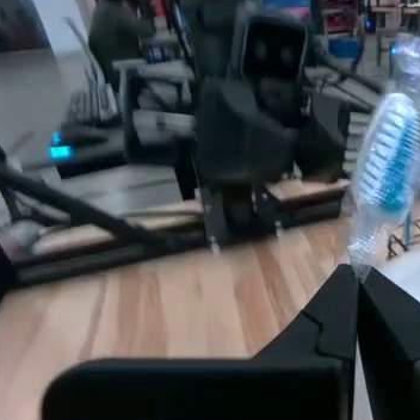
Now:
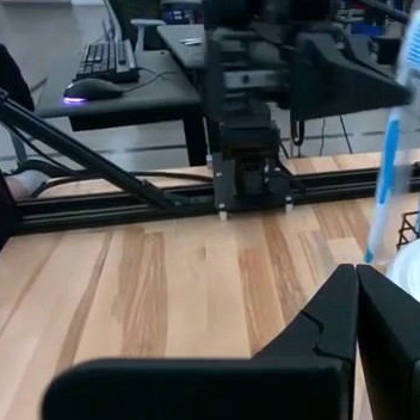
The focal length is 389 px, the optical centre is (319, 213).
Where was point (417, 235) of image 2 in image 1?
[404, 248]
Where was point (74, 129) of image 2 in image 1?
[63, 177]
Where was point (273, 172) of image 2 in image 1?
[261, 199]
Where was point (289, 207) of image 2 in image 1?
[279, 231]
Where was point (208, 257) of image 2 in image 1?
[204, 289]
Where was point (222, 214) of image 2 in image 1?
[214, 246]
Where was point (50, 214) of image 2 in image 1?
[45, 264]
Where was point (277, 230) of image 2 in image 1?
[270, 256]
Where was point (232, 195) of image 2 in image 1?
[222, 226]
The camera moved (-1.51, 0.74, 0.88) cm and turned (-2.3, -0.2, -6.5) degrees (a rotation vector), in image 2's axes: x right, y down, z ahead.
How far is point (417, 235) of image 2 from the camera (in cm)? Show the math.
Same point in image 1: (404, 248)
Lens distortion: small
With the camera's turn undone = (404, 248) rotated by (2.3, 0.2, 6.5) degrees = (402, 242)
Disparity in x = 402 − 417 = -15 px
Pixels from centre = 402 − 319 = 83 px
Depth = (focal length × move right − pixels from centre × move ahead) ÷ disparity = (389 × (-1.51) − 83 × 0.88) ÷ (-15) = (-587.39 − 73.04) ÷ (-15) = -660.43 ÷ (-15) = 44.0 cm
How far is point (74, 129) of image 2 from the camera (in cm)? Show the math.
Same point in image 1: (63, 177)
Lens distortion: small
With the camera's turn undone = (63, 177) rotated by (2.3, 0.2, 6.5) degrees = (70, 132)
Disparity in x = 70 − 74 = -4 px, too small to triangulate
Depth by eye ≈ 85.8 cm
